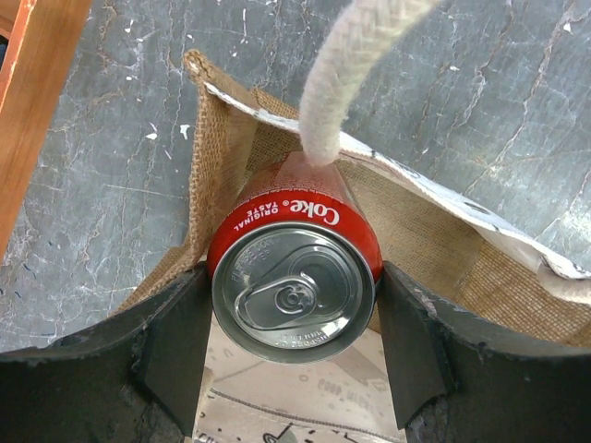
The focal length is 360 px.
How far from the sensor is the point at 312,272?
11.6cm

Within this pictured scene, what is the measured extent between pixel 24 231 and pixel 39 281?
0.144 ft

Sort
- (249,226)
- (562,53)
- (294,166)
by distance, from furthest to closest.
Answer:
(562,53), (294,166), (249,226)

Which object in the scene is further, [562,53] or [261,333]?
[562,53]

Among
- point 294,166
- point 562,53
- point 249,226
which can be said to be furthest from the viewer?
point 562,53

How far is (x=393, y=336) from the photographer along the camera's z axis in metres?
0.117

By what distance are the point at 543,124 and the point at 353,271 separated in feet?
0.768

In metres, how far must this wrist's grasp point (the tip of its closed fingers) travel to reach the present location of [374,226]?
0.146

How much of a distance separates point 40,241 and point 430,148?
1.038ft

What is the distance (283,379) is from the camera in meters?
0.196

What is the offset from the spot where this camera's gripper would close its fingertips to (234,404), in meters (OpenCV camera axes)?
(-0.029, 0.067, 0.019)

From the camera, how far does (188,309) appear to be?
0.355 ft

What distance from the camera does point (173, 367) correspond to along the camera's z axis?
9.5 centimetres

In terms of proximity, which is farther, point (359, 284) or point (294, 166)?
point (294, 166)

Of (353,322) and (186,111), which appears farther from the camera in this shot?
(186,111)

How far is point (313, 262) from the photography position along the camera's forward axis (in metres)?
0.115

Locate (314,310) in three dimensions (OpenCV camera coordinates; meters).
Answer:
(0.004, 0.030, 0.121)

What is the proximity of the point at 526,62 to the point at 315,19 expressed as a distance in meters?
0.151

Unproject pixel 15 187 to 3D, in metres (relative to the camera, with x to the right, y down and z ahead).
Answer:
(-0.213, -0.025, 0.265)

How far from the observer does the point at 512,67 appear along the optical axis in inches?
9.91

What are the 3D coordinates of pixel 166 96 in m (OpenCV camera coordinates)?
(-0.097, -0.090, 0.258)

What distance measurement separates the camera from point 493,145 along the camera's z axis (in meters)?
0.266

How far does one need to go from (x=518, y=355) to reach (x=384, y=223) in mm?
230

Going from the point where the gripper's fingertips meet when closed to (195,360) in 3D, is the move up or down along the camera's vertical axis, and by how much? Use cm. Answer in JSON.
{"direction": "down", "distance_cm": 2.5}

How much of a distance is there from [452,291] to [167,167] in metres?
0.246

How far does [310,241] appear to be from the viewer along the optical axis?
113 mm

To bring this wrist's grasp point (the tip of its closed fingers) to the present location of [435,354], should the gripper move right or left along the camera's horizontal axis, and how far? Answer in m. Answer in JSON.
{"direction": "right", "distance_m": 0.033}
